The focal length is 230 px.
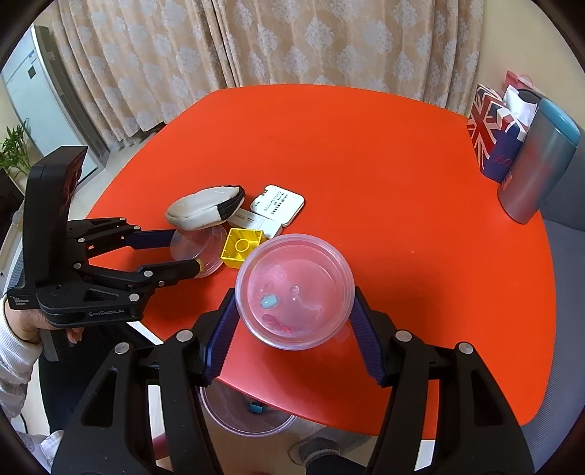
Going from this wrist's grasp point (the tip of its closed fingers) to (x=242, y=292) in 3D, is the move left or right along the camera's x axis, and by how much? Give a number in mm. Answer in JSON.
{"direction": "left", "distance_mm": 26}

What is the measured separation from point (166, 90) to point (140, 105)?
0.878 feet

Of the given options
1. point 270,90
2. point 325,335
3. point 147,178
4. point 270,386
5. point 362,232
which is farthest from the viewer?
point 270,90

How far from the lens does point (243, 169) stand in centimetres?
27.5

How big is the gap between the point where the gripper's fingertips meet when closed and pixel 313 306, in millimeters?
22

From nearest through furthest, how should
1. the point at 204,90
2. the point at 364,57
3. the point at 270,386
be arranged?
the point at 270,386 → the point at 364,57 → the point at 204,90

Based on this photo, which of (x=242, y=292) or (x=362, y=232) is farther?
(x=362, y=232)

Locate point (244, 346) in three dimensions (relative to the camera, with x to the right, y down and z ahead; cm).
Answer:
(-3.8, 8.7, 16.1)

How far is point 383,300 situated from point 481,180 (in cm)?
23.1

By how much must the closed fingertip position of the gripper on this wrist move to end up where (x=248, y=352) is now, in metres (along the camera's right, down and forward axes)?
(-0.036, 0.054, 0.029)

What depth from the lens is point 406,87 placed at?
2.802 ft

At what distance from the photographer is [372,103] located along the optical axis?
34.2cm

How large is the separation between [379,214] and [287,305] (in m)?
0.146

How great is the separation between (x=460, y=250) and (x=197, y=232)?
0.835 ft

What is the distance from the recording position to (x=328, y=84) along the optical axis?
3.096ft

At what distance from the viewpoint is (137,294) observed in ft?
0.400

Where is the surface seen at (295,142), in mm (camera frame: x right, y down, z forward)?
(5, -131, 293)

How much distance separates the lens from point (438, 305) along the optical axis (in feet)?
0.509

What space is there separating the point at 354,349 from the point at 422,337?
57 millimetres

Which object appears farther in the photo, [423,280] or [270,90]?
[270,90]

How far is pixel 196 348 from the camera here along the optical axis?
0.072m

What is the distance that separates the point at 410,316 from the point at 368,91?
1.407 ft

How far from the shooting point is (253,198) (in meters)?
0.245

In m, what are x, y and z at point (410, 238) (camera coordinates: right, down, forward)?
(0.112, 0.002, 0.192)

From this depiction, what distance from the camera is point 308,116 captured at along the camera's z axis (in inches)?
13.08

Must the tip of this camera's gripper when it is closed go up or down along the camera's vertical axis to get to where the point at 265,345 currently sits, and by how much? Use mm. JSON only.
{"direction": "down", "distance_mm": 48}

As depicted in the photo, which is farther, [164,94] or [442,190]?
[164,94]
